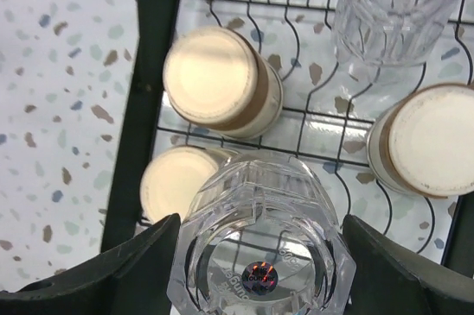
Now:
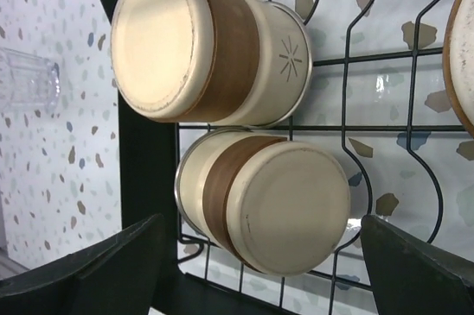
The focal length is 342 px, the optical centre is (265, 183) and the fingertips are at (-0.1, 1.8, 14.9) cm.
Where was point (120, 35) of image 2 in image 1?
[181, 62]
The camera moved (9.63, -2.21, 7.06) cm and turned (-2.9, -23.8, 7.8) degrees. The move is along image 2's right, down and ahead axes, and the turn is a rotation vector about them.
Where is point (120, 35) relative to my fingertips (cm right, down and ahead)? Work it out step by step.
Match in image 1: (181, 62)
Lens distortion: small
Corrected for the turn = (181, 62) rotated by (2.9, 23.8, -7.8) degrees = (308, 48)
Disparity in x = 308 - 120 = 188 px
Pixels from centre = 308 - 265 = 43 px
Depth = (focal length * move right - pixels from centre * move ahead) / disparity = (342 * 9.63 - 43 * 7.06) / 188 = (3293.46 - 303.58) / 188 = 2989.88 / 188 = 15.9 cm
Right of the camera = (x - centre x) * depth / focal length = (120 - 265) * 15.9 / 342 = -6.7 cm
Down from the camera = (y - centre y) * depth / focal length = (35 - 183) * 15.9 / 342 = -6.9 cm
From the fingertips = (right, down, depth) - fingertips = (-6.7, -6.9, 15.9) - (-0.1, 1.8, 14.9) = (-6.6, -8.7, 1.0) cm
Between the fingers? no
